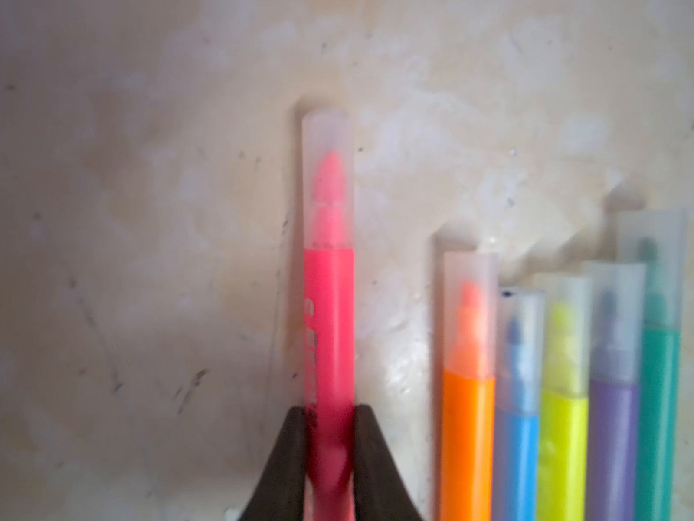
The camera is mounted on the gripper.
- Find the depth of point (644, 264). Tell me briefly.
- The depth is 9.9 cm.
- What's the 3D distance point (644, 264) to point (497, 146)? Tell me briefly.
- Approximately 5.7 cm.
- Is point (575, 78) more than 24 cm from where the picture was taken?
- no
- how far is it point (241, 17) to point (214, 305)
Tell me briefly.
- My estimate is 8.3 cm.
